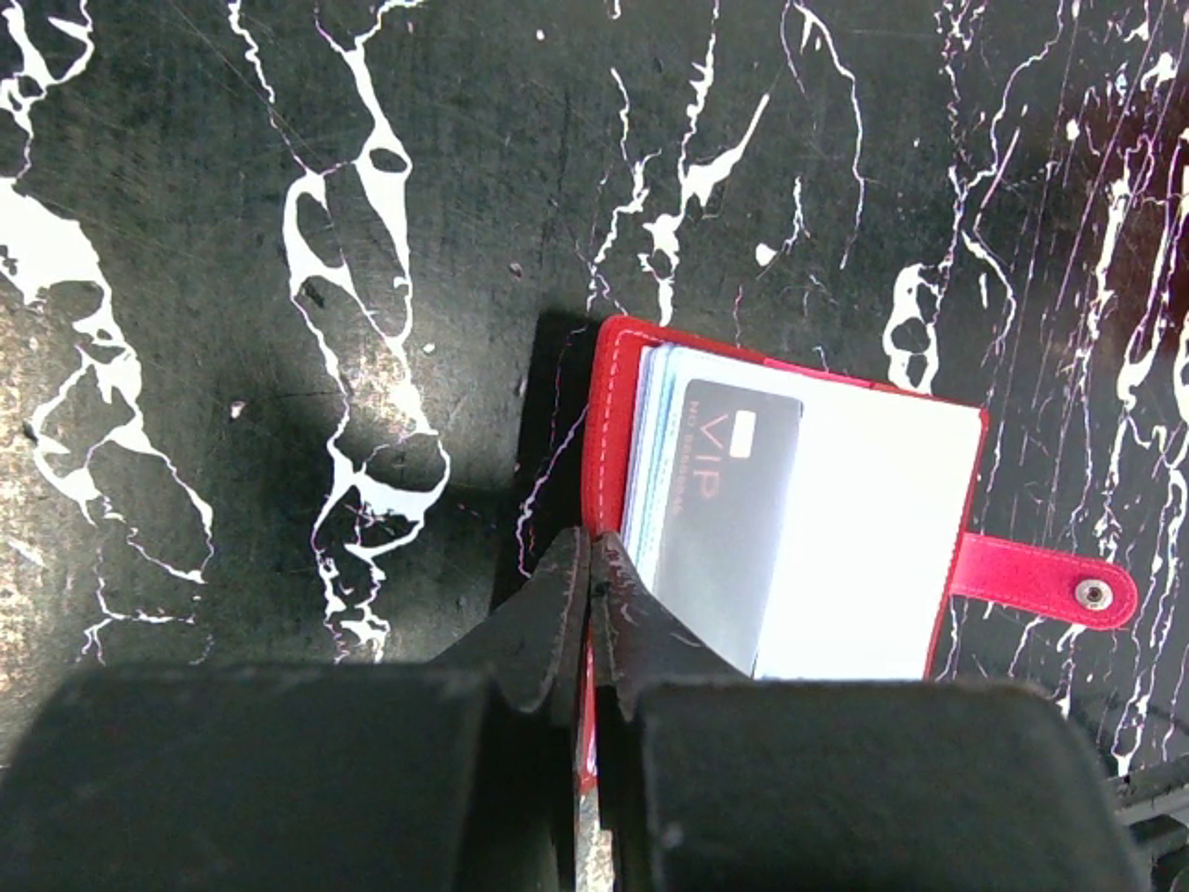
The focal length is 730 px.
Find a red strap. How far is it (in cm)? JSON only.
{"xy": [1041, 582], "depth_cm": 22.9}
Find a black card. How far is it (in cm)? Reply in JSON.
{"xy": [721, 502], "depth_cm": 17.3}
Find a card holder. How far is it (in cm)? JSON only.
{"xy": [848, 537], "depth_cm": 20.5}
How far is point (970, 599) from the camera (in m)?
0.26
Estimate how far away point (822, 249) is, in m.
0.20
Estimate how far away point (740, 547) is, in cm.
18.2
